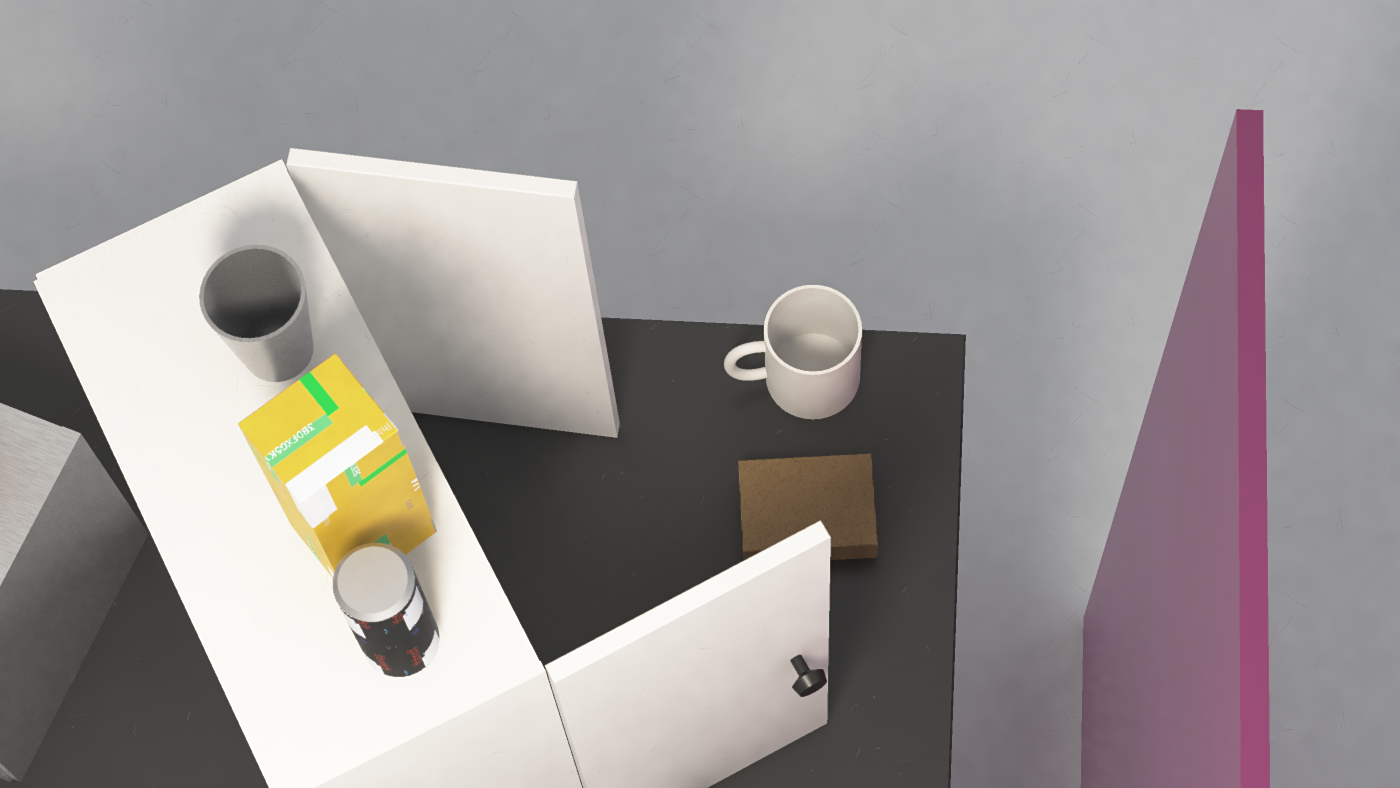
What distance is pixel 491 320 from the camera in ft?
7.349

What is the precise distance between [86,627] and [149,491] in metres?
0.483

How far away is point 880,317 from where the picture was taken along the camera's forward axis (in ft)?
11.175

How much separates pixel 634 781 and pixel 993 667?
1.116m

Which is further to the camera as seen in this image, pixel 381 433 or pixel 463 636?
pixel 463 636

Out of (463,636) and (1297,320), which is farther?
(1297,320)

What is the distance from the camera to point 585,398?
2370 millimetres

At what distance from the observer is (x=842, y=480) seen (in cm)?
238.9

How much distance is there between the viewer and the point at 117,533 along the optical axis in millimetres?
2362

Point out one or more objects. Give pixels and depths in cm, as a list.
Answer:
- mug [807,352]: 247.1 cm
- box [338,466]: 172.2 cm

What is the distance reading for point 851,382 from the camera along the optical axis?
2.414m

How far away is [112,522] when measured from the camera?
2342 mm

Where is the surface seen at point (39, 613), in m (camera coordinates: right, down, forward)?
(-0.542, 0.180, 2.259)

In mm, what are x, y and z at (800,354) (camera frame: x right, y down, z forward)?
(90, -35, 2470)

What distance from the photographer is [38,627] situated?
2267mm

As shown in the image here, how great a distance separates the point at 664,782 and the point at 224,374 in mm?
531

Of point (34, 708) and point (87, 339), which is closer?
point (87, 339)

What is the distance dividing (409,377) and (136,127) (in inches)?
51.03
